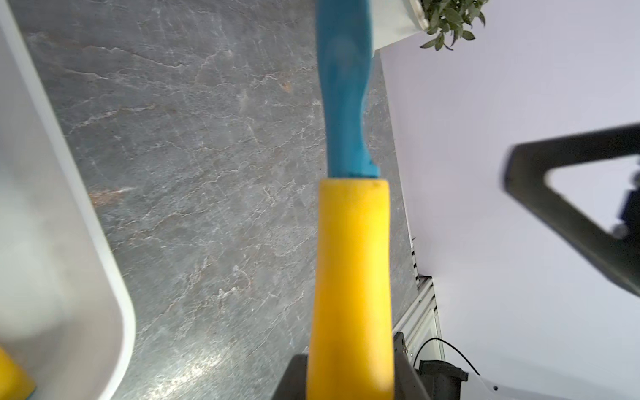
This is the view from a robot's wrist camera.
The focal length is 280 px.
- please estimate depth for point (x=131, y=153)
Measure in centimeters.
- 23.3 cm
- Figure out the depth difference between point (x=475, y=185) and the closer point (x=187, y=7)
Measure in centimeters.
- 28.7 cm
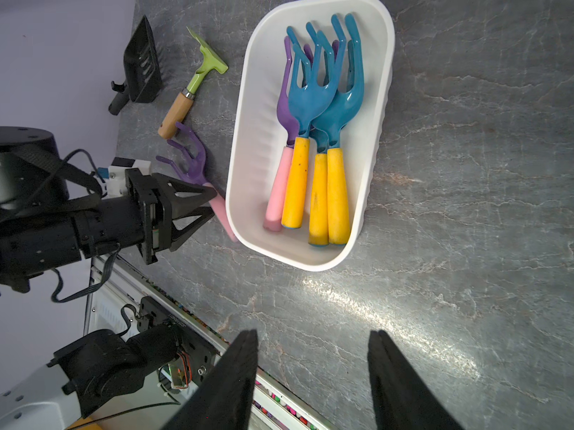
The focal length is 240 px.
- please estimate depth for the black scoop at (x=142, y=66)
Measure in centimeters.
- 45.2 cm
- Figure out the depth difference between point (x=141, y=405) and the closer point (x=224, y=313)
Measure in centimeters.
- 11.1 cm
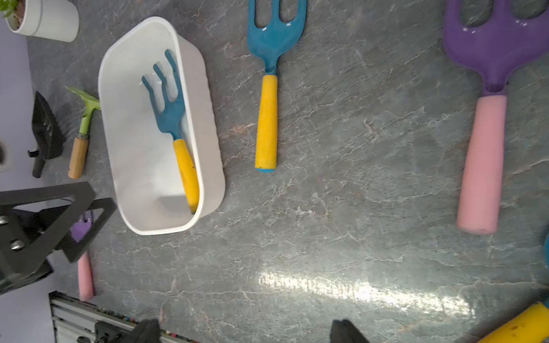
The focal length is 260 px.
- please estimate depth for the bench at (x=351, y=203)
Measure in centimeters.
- 28.8 cm
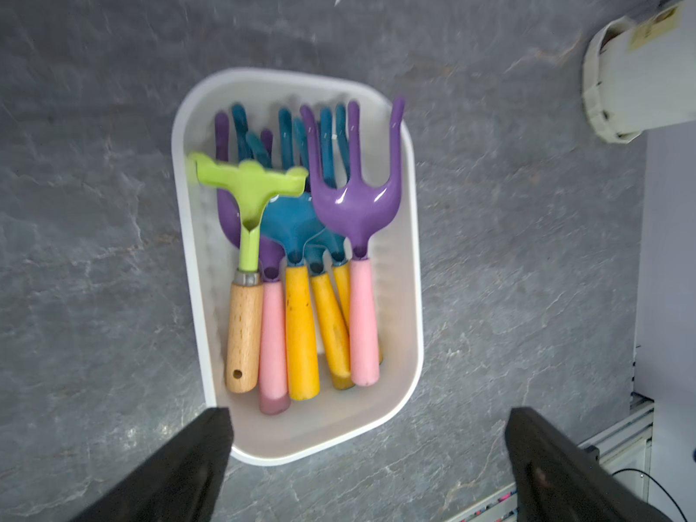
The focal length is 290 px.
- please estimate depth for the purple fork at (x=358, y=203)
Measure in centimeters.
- 22.4 cm
